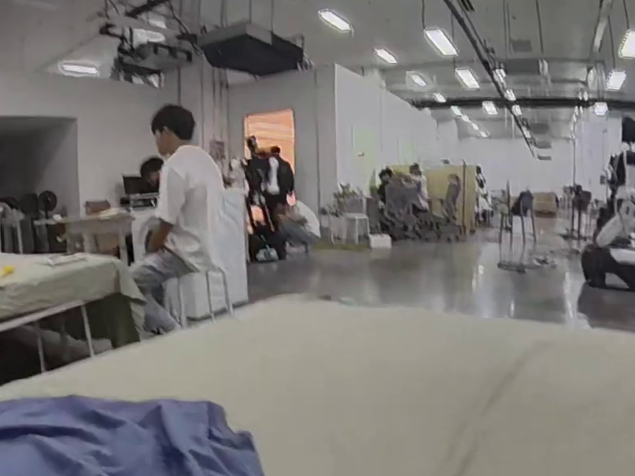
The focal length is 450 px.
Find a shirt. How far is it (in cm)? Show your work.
Pixel: (191, 188)
Edges: (158, 201), (216, 210)
Size in pixels = √((216 - 158)² + (210 - 201)²) = 59 px
Real size ≈ 27.6 cm
Distance = focal length · real size / size in pixels = 450 · 27.6 / 59 = 210.5 cm
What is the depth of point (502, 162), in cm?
758.7
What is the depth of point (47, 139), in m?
6.368
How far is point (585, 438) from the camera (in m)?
0.532
